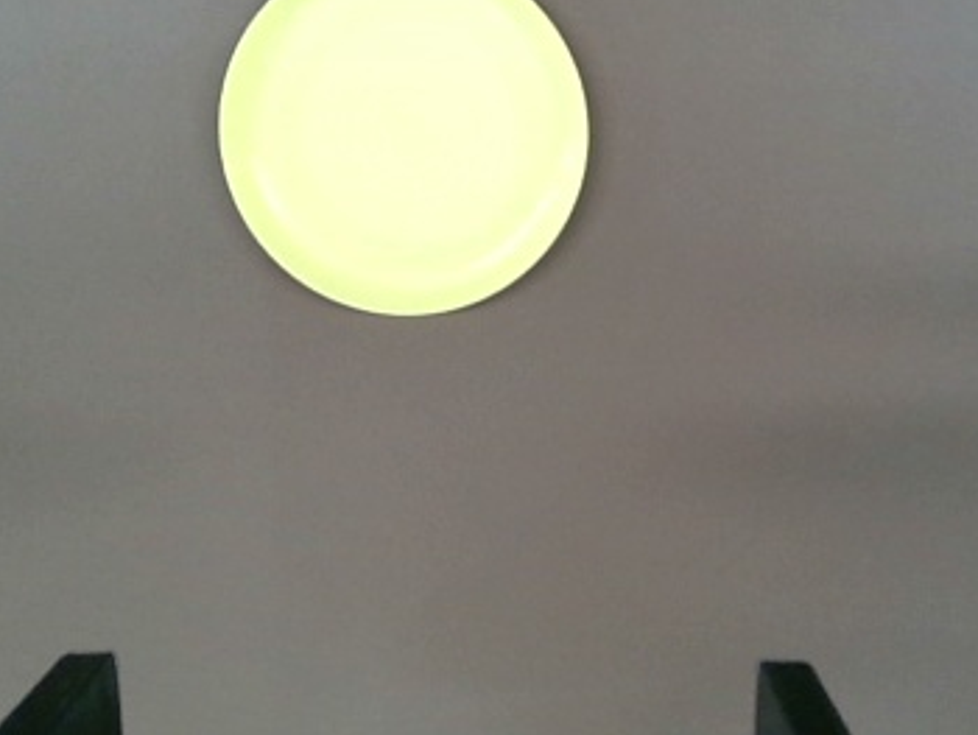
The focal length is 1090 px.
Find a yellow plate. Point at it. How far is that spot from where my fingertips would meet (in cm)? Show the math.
Where the fingertips would meet: at (449, 688), depth: about 16.4 cm
Yellow plate: at (406, 110), depth: about 55.2 cm
Ahead = object depth - fingertip depth = 55.2 - 16.4 = 38.8 cm
Right of the fingertips: about -4.8 cm
Down from the fingertips: about -15.4 cm
Total distance = sqrt(ahead^2 + right^2 + down^2) = sqrt(38.8^2 + (-4.8)^2 + (-15.4)^2) = 42.0 cm
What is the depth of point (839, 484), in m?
0.60
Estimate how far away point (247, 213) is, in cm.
55.1
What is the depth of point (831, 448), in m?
0.59
